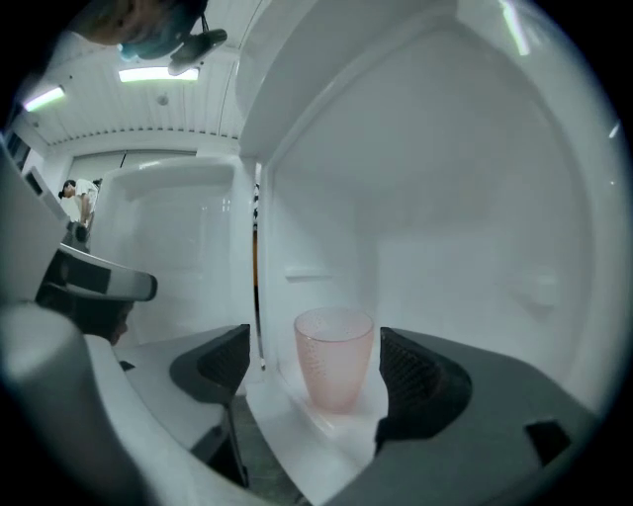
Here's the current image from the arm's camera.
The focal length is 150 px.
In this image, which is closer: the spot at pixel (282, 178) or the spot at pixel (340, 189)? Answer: The spot at pixel (282, 178).
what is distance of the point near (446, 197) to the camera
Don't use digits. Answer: Fifteen centimetres.
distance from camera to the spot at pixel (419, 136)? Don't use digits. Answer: Eleven centimetres.
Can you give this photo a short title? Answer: Pink cup between gripper jaws
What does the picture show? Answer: A translucent pink cup stands on a white surface between your two dark-padded gripper jaws, with glossy white walls around it and ceiling lights above.
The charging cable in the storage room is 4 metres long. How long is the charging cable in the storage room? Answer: The charging cable is 4 metres long.
